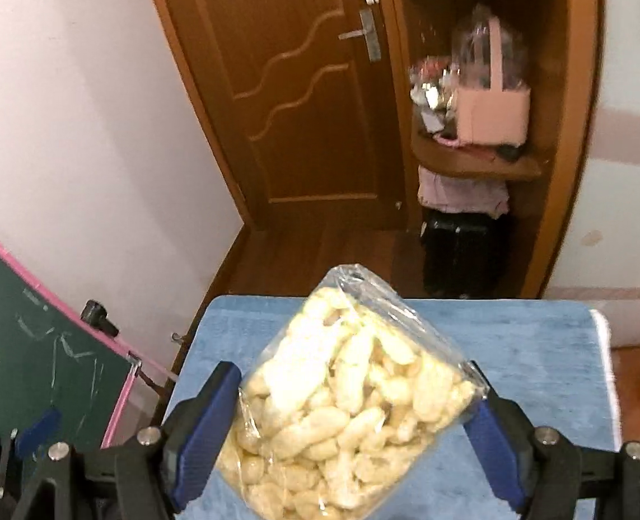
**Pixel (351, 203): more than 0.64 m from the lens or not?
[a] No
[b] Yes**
b

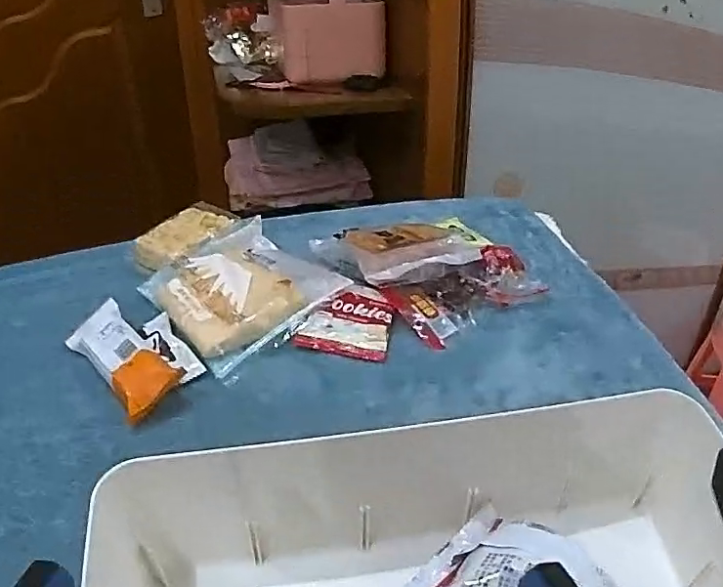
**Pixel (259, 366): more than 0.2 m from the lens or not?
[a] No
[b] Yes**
b

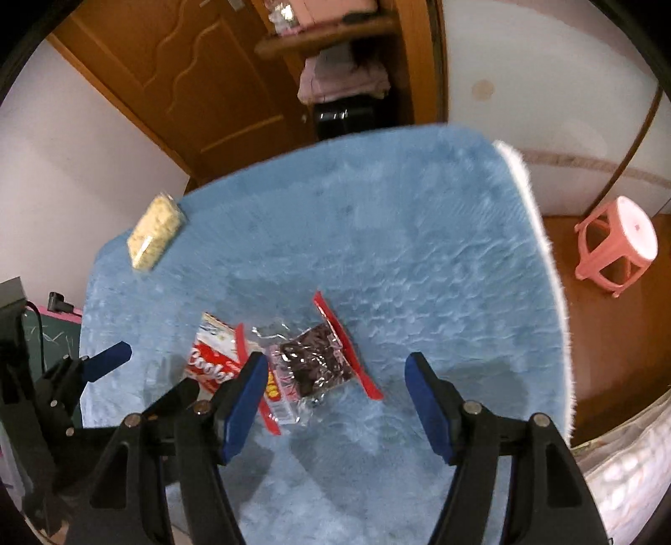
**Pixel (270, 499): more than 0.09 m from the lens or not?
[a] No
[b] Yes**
b

